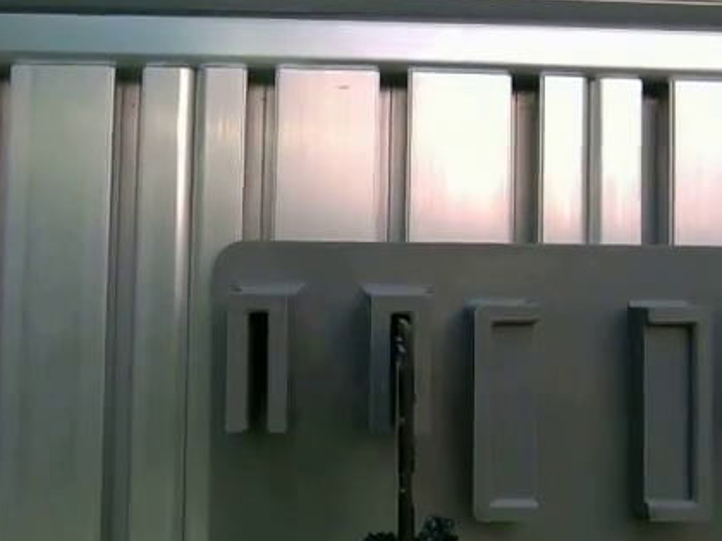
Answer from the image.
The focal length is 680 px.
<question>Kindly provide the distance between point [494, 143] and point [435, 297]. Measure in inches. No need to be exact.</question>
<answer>approx. 2 in</answer>
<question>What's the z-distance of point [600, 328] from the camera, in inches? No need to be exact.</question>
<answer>approx. 8 in</answer>
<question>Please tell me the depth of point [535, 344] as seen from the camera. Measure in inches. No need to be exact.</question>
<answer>approx. 7 in</answer>
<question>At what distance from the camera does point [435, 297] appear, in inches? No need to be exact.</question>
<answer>approx. 8 in</answer>
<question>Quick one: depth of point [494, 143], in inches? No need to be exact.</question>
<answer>approx. 8 in</answer>
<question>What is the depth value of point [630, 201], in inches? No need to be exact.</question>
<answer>approx. 8 in</answer>
